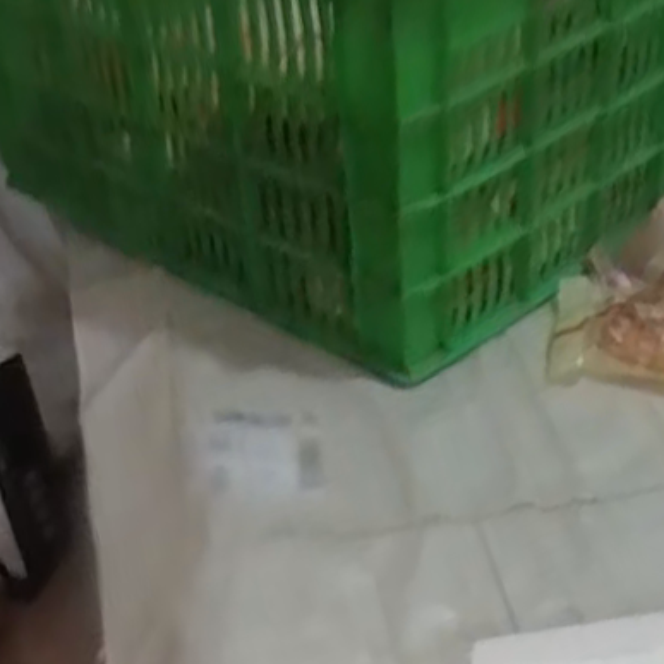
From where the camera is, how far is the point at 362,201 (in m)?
0.595

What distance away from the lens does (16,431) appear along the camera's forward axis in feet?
4.430

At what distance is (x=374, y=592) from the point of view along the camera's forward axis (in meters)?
0.499

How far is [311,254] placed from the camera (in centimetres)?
67.7

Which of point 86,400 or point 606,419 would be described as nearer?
point 606,419

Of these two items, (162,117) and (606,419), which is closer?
(606,419)

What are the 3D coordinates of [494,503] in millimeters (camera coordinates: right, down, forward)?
(84, 89, 552)

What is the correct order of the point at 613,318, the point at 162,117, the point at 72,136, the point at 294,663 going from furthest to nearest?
1. the point at 72,136
2. the point at 162,117
3. the point at 613,318
4. the point at 294,663

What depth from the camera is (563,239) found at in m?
0.715

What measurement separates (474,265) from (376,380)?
91mm

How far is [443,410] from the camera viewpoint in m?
0.619

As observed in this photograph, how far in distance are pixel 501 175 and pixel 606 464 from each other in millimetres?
178

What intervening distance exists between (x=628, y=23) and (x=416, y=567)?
36.7cm

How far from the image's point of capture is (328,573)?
507 mm

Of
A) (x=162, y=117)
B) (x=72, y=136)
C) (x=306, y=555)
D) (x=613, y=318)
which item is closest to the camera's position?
(x=306, y=555)

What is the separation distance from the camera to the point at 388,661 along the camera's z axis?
0.467 meters

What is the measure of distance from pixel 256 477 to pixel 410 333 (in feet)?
0.492

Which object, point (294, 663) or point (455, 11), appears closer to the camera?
point (294, 663)

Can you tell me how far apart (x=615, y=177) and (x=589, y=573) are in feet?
1.034

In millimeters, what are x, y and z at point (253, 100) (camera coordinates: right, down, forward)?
(-44, -128, 625)

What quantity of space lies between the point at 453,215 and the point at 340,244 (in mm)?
69

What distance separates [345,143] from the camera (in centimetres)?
58.5

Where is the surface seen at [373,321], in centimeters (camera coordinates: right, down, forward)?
(2.5, -0.6, 66.4)
